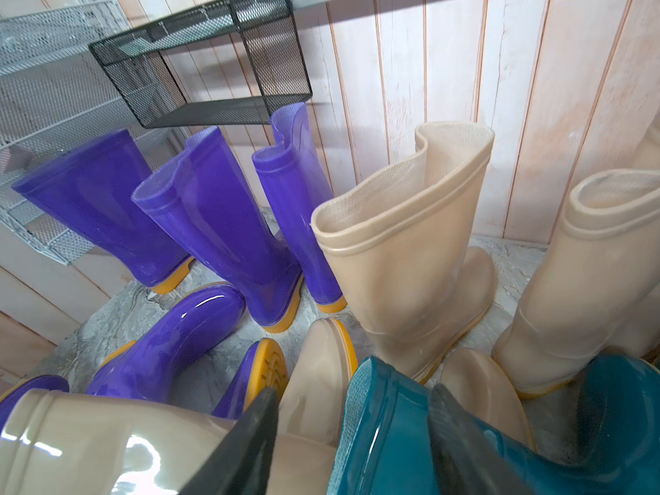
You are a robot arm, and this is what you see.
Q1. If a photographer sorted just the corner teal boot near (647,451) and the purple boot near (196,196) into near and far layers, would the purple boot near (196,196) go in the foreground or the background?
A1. The background

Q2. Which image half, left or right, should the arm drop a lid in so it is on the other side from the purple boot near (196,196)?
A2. Right

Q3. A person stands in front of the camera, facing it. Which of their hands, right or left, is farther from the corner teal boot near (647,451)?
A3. Right

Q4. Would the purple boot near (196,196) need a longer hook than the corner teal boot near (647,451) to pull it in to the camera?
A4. Yes

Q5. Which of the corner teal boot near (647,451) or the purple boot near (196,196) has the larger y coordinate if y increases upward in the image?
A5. The purple boot

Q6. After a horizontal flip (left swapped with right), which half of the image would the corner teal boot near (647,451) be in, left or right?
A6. Left

